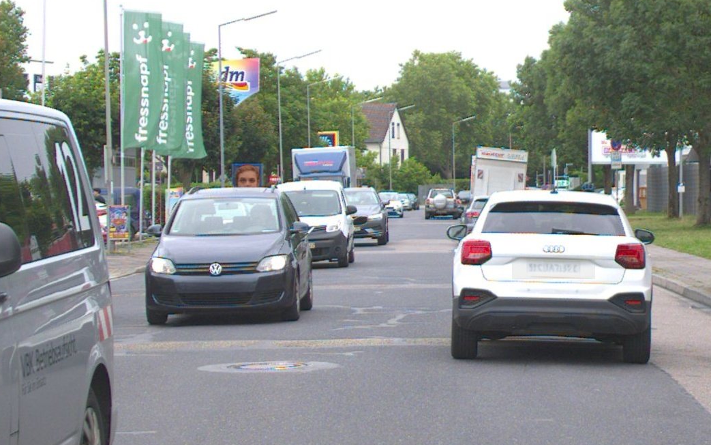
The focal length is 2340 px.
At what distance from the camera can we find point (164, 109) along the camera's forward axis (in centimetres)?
6856

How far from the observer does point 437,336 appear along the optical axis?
2395 cm

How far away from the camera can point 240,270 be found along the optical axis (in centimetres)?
2669

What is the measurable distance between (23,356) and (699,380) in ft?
37.1

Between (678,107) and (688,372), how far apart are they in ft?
180

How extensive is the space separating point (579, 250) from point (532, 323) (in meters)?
0.75

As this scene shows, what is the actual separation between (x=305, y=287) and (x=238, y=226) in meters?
2.57

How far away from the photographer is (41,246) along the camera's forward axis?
26.4 ft

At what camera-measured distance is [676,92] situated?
73738 mm

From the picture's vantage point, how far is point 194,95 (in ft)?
238

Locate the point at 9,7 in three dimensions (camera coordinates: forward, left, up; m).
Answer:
(56.11, 8.24, 5.07)

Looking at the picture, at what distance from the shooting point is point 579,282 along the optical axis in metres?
19.7

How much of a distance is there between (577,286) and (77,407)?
10.6 m

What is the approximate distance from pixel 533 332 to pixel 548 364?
0.36 m

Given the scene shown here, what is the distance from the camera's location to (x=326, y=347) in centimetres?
2294

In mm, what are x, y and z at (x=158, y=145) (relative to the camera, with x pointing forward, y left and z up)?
(68428, 5736, 2225)

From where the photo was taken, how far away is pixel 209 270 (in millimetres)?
26841

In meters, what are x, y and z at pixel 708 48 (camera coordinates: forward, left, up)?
(72.52, -11.01, 5.40)
